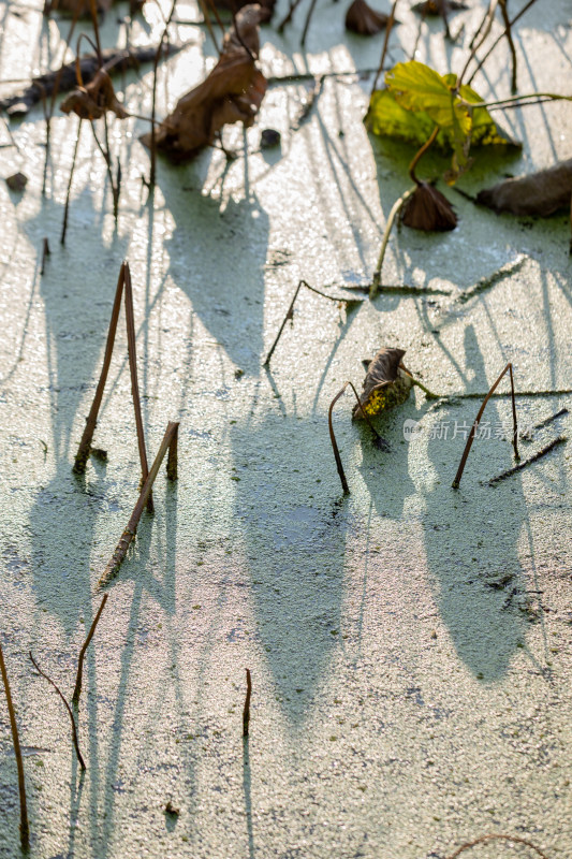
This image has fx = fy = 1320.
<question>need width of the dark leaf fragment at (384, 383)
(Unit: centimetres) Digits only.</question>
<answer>6</answer>
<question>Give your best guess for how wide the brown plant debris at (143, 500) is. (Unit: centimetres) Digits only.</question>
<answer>1</answer>
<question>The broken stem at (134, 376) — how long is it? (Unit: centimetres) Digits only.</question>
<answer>27</answer>
